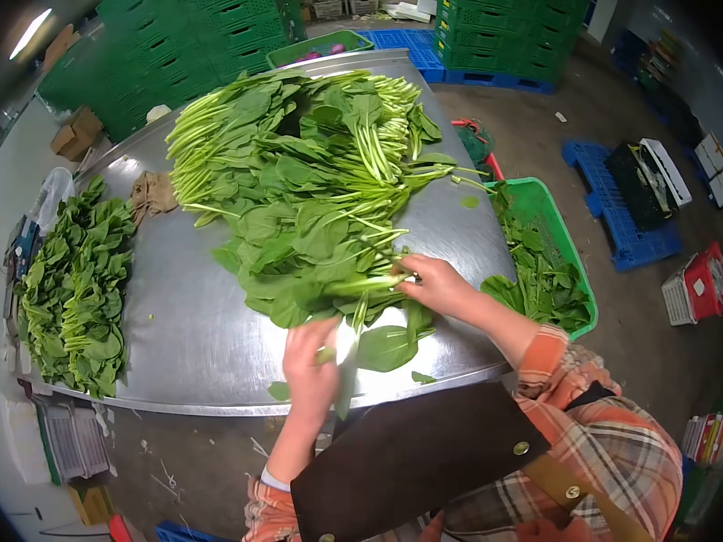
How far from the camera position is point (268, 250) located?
53.1 cm

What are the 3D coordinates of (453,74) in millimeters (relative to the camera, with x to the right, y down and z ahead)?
(755, -1594, 1742)

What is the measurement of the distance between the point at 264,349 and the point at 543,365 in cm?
49.9

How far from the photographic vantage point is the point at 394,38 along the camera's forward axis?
1.95m

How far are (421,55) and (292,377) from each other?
2.57 metres

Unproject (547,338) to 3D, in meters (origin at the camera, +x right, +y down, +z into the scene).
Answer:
(0.244, 0.088, 0.296)

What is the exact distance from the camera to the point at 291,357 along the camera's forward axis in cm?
30.9

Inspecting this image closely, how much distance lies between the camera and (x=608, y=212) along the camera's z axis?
127.8 cm

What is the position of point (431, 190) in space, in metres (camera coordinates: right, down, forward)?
(0.164, -0.187, 0.615)

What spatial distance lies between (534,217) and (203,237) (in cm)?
116.3

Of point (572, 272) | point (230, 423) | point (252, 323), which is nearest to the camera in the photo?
point (252, 323)

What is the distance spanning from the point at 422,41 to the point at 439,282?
2735 millimetres

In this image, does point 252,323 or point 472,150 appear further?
point 472,150

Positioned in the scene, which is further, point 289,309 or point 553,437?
point 289,309

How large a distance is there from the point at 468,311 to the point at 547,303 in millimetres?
824

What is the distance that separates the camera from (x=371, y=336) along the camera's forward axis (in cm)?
51.6

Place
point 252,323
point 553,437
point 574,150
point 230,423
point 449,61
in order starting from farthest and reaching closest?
point 449,61
point 574,150
point 230,423
point 252,323
point 553,437

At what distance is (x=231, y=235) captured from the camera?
62.5cm

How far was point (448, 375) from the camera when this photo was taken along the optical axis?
0.48 metres

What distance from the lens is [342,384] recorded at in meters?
0.45

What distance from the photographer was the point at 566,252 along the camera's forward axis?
79.7 cm

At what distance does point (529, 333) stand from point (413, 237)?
33.0 cm

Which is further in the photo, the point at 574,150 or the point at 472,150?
the point at 574,150
